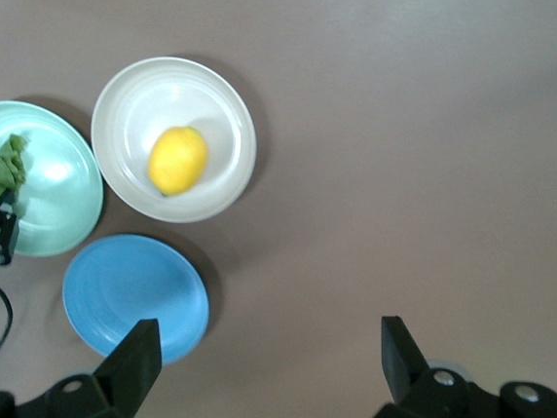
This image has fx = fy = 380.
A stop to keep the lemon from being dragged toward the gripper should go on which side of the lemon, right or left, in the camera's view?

right

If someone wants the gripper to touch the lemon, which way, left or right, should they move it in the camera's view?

left

